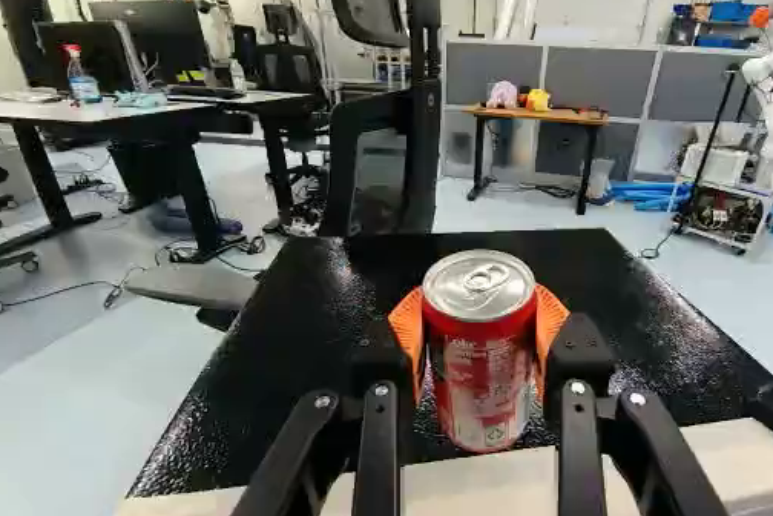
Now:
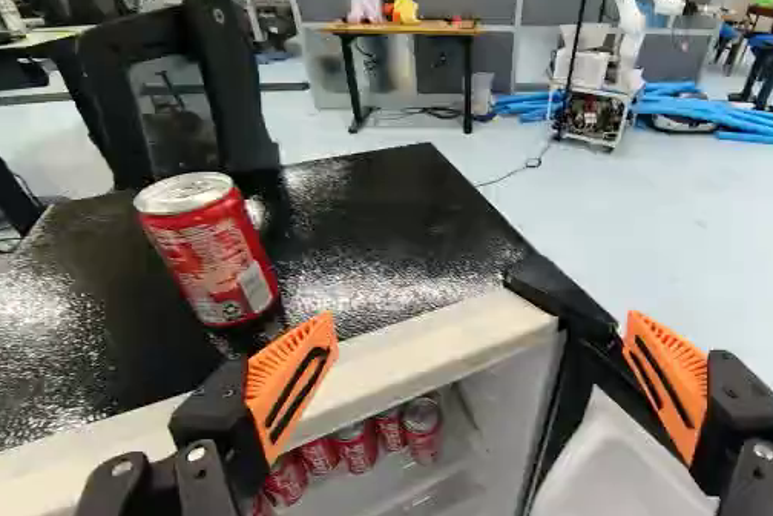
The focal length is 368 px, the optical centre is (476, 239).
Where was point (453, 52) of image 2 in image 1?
[576, 139]
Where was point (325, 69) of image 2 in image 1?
[455, 143]
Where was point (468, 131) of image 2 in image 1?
[581, 212]
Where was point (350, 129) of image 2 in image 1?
[468, 196]
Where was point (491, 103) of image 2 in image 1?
[607, 188]
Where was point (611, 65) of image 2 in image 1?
[749, 164]
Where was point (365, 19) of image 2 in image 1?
[501, 105]
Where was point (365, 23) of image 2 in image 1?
[501, 108]
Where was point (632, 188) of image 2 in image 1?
[770, 298]
